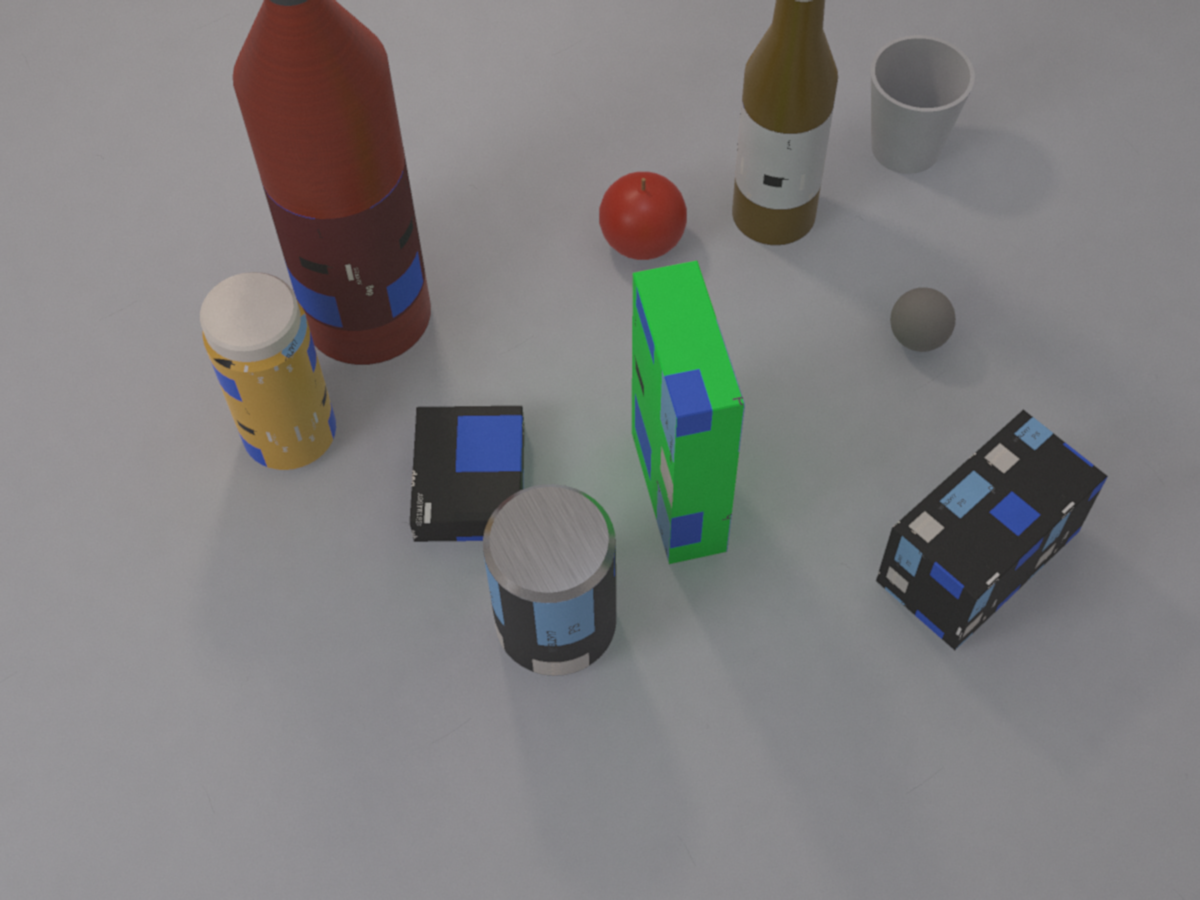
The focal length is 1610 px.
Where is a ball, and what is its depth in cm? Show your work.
Position in the image: (923, 319)
Endpoints: (894, 333), (952, 305)
Apparent size = sqrt((952 - 894)^2 + (333 - 305)^2) = 64 px
True size ≈ 4.1 cm
Depth = focal length * true size / apparent size = 1610 * 4.1 / 64 = 103.1 cm
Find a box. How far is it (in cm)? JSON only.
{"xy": [684, 410], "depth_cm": 85.5}
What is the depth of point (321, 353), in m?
1.087
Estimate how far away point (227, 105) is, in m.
1.204
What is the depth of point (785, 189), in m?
1.077
